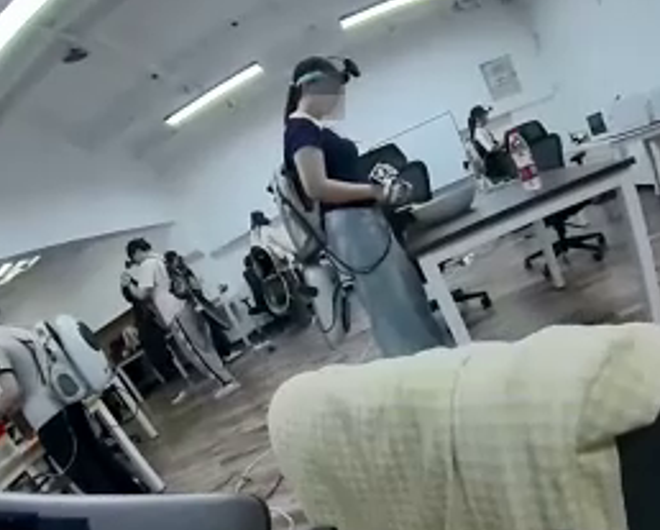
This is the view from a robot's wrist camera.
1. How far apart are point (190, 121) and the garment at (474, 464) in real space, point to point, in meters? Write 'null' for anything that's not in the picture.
Around 5.93 meters.
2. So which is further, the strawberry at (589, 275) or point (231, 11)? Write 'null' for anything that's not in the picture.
null
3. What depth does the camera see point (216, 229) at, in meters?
Around 5.48 meters.
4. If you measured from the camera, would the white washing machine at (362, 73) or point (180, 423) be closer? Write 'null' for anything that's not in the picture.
null
